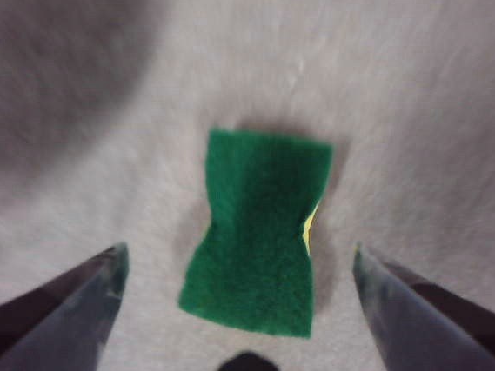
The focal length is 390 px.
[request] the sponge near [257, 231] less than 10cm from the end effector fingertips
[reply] yes
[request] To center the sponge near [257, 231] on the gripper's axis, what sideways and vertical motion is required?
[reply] 0.8cm to the right and 2.5cm down
